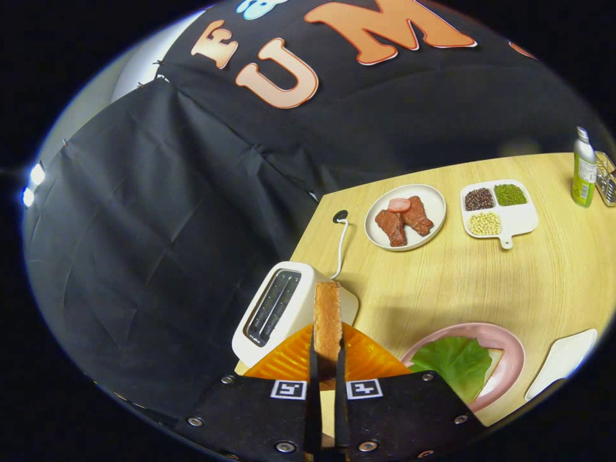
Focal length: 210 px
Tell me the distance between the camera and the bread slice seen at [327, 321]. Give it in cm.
Approx. 11.1 centimeters.
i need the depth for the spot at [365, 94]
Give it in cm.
Approx. 47.6 centimeters.
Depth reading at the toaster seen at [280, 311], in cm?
Approx. 27.5 centimeters.
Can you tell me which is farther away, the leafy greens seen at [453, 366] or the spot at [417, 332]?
The spot at [417, 332].
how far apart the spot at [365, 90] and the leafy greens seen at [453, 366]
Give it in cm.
Approx. 73.9 centimeters.
